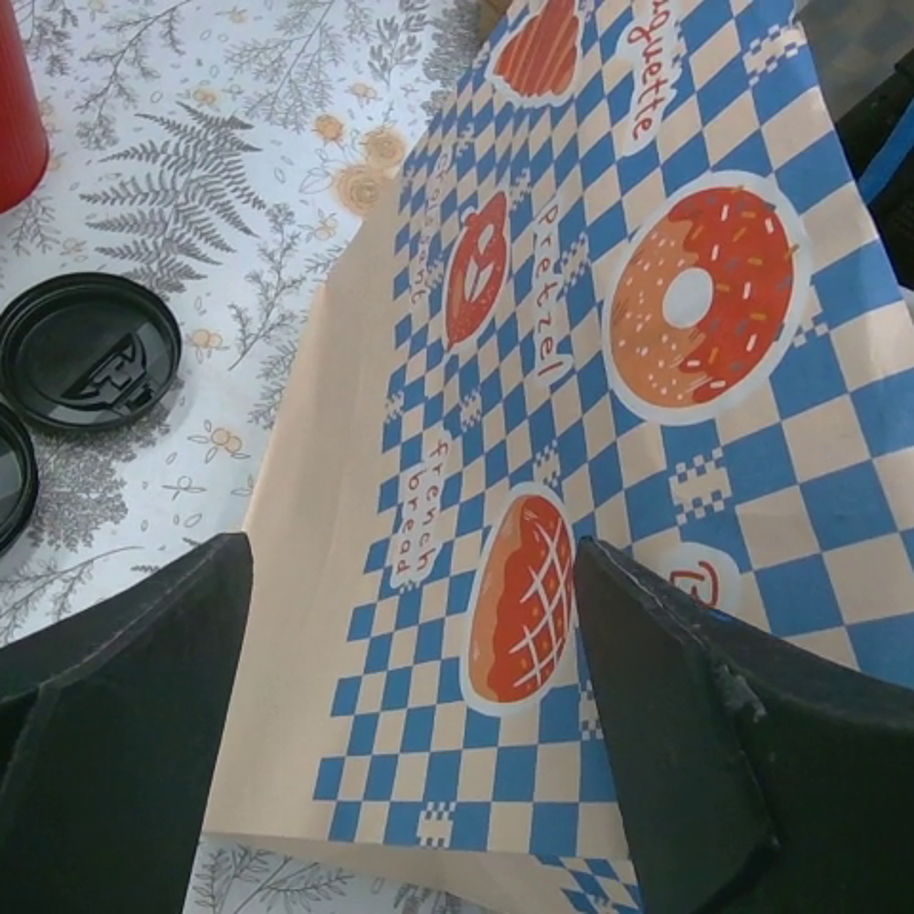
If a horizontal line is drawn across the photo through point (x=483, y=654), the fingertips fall above it.
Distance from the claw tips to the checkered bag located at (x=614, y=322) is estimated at 7.1 cm.
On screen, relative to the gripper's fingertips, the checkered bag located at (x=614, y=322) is higher.
